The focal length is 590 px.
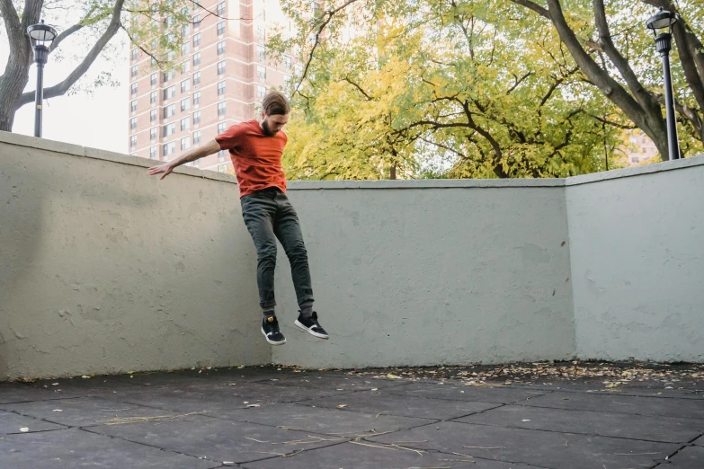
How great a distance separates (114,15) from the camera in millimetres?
15898

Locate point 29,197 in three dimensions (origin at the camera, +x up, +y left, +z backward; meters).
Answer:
(0.27, 2.37, -4.30)

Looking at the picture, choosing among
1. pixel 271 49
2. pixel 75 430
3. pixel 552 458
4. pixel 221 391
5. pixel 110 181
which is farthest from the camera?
pixel 271 49

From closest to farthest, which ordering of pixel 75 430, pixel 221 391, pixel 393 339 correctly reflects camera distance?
pixel 75 430 → pixel 221 391 → pixel 393 339

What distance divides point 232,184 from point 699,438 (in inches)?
175

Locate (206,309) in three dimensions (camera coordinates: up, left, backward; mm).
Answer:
(-691, 1341, -5398)

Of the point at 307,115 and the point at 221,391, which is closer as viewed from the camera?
the point at 221,391

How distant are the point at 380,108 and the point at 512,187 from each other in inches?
441

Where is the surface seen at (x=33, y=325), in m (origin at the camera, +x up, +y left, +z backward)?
(-0.66, 2.31, -4.26)

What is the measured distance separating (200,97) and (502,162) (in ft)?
194

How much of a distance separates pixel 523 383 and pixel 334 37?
11003mm

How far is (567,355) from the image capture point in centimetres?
591

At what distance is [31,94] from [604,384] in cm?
1505

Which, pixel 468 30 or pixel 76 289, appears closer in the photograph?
pixel 76 289

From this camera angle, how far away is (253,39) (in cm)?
6800

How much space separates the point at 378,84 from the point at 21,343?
15.0 meters

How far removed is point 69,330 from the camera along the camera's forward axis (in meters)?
4.45

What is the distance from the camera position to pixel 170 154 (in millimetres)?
72438

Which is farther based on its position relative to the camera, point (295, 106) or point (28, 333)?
point (295, 106)

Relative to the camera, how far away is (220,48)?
2635 inches

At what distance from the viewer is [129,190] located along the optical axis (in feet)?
16.0

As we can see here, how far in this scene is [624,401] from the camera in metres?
3.44

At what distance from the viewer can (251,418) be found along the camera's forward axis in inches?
113
